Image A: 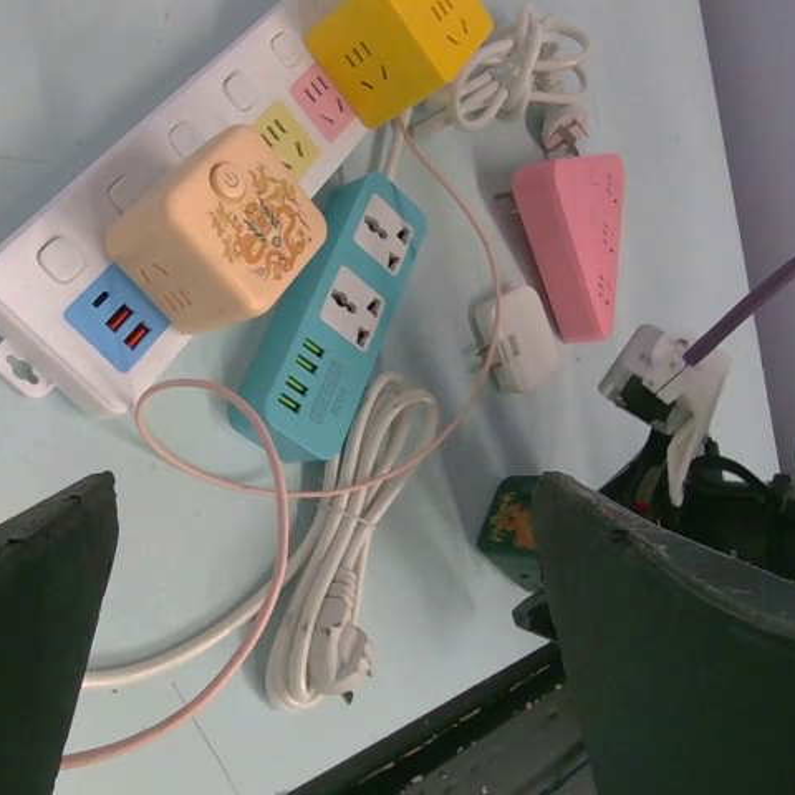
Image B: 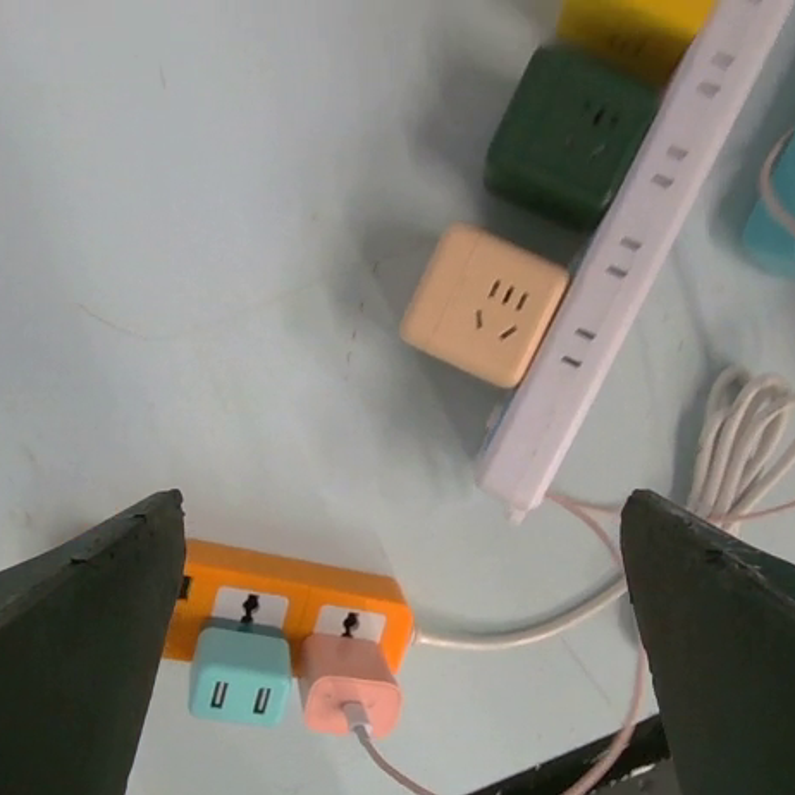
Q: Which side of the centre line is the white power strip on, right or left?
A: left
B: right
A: B
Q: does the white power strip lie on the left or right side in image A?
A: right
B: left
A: B
